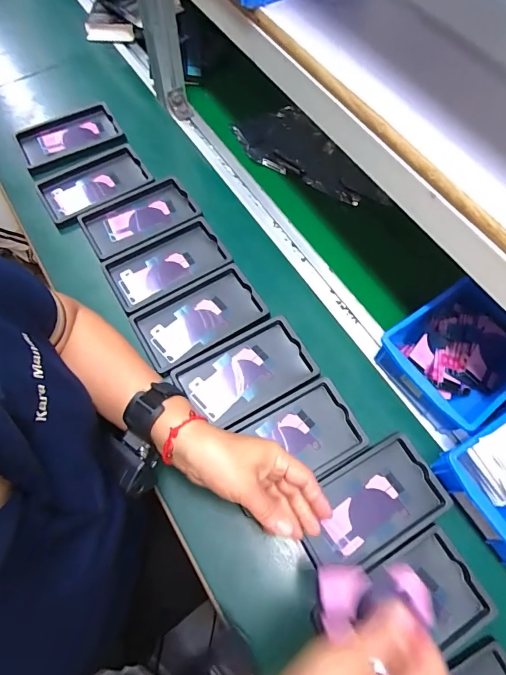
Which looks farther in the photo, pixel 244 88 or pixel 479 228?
pixel 244 88

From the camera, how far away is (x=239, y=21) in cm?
46.3

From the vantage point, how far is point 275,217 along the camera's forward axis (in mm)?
599

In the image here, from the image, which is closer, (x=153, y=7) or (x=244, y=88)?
(x=153, y=7)

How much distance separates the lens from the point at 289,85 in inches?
16.70

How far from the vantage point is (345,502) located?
0.434 m

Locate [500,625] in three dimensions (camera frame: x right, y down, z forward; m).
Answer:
(0.242, 0.281, 0.390)

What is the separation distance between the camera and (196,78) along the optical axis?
0.692m

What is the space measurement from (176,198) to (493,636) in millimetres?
640

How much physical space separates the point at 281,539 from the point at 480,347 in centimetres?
33.0

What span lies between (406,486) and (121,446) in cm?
30.6

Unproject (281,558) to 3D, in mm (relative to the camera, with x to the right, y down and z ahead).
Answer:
(30, 231, 417)

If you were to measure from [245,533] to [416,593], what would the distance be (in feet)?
0.609

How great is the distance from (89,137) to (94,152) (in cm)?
4.5

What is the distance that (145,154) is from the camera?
69.4 cm

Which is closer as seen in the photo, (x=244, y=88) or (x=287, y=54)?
(x=287, y=54)

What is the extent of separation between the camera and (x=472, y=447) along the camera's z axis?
0.396 m

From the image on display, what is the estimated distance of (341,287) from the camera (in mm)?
550

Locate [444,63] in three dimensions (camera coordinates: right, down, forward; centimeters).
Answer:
(18.6, -26.6, 38.7)

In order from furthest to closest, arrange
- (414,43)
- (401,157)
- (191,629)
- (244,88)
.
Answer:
(244,88)
(191,629)
(414,43)
(401,157)

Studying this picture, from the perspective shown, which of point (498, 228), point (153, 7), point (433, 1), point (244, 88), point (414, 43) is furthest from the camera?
point (244, 88)

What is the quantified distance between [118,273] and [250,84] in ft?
1.784

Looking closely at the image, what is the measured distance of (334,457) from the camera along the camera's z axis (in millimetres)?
451
